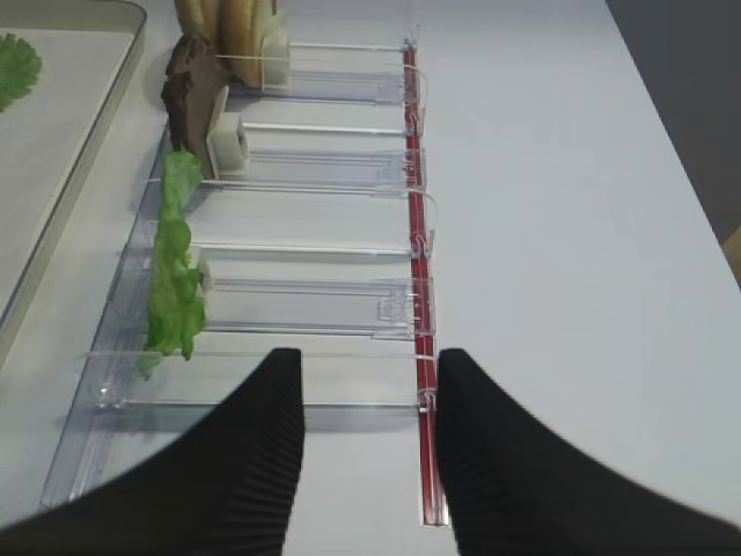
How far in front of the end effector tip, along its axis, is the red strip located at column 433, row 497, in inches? About 4.3 in.
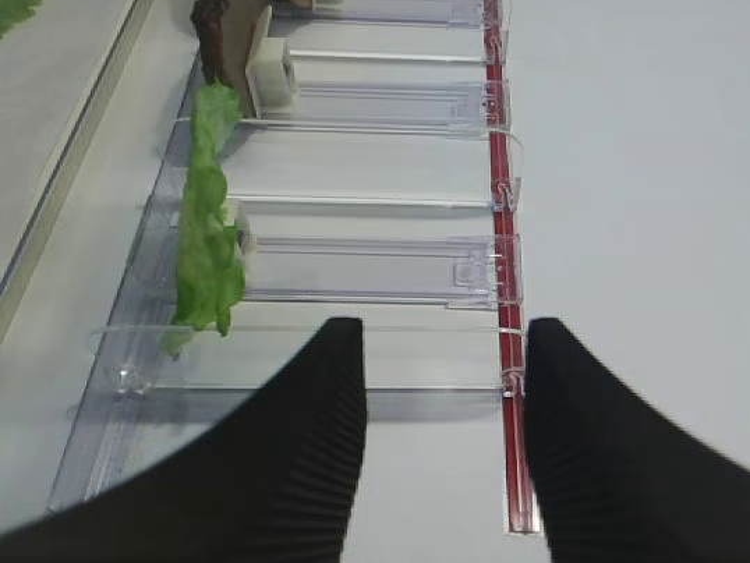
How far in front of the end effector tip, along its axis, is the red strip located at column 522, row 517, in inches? About 4.0 in.
